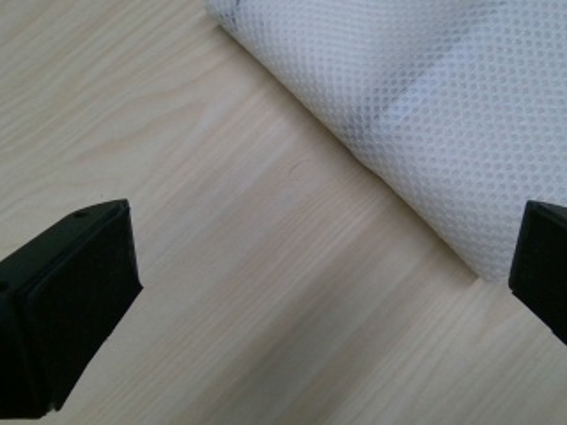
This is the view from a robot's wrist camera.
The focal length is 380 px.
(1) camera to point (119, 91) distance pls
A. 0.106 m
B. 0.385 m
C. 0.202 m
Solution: C
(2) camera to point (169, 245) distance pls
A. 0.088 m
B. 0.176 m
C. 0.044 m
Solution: B
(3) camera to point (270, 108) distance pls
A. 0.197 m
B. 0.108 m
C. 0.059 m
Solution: A
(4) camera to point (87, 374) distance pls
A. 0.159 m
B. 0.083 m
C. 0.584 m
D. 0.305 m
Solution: A
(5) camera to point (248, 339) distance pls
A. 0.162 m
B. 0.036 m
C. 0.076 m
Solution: A
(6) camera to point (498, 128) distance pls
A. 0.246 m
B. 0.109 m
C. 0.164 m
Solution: C
